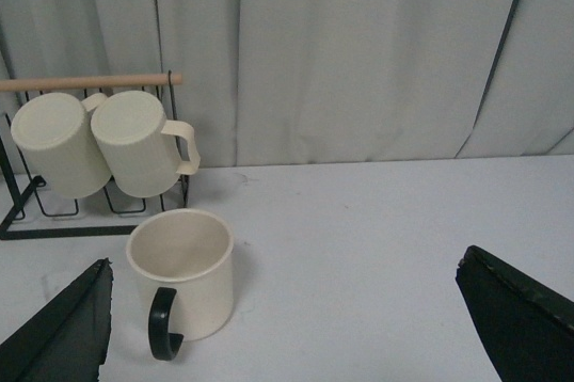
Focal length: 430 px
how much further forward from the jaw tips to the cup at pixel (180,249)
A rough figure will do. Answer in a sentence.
Only counting the approach direction, the cup at pixel (180,249) is forward of the fingertip plane by 10 inches.
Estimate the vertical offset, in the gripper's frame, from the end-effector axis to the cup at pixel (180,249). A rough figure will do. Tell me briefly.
Move the gripper 9 inches down.
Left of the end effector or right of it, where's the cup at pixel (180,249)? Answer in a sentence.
To line up with the cup at pixel (180,249), the gripper must shift left.
